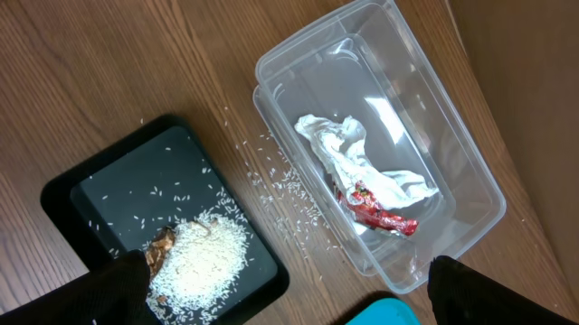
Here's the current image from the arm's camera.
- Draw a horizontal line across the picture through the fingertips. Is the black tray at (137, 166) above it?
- Yes.
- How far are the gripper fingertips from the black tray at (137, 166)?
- Close to 13.6 in.
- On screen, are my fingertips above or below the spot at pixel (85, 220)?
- In the frame, the fingertips are below the spot at pixel (85, 220).
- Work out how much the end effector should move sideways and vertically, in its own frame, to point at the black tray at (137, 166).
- Shift 7.8 in to the left and 3.8 in down.
